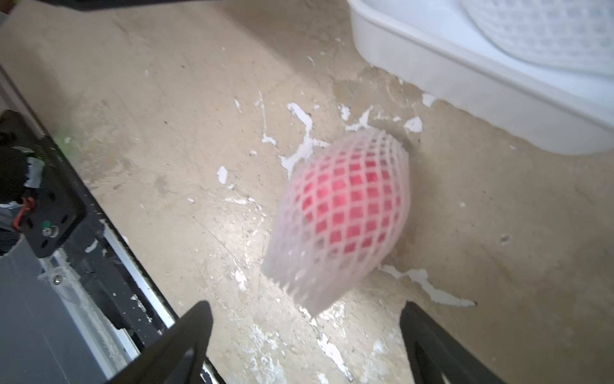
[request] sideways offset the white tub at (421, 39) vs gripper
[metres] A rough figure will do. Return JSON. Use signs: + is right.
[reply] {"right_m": 0.07}
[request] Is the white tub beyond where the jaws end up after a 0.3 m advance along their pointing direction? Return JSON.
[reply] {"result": false}
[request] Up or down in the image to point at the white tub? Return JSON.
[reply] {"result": "up"}
